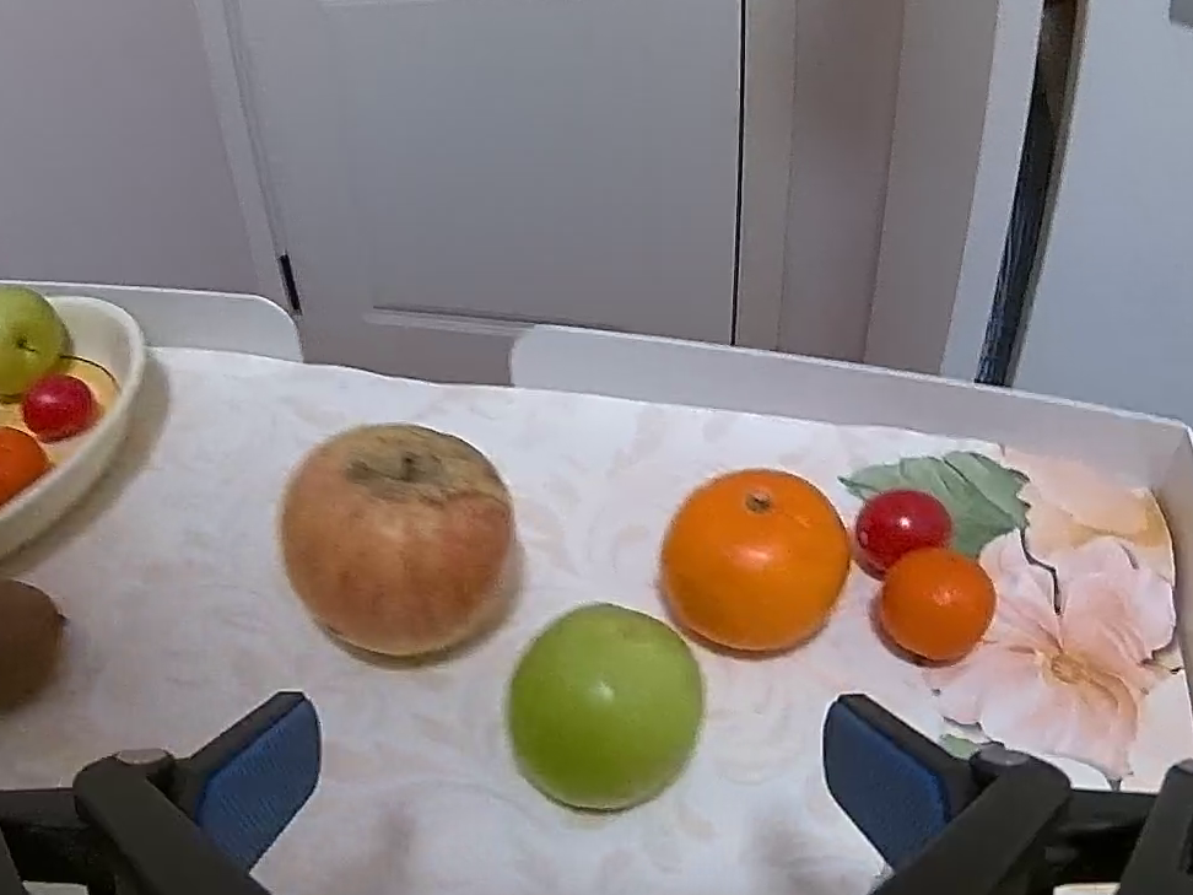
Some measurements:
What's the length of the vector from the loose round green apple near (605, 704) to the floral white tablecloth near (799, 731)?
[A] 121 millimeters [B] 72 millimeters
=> B
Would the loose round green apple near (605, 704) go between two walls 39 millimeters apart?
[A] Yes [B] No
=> B
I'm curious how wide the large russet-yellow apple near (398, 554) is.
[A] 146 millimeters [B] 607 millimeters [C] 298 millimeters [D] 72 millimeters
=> D
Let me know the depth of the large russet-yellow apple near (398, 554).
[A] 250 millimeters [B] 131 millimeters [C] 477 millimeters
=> A
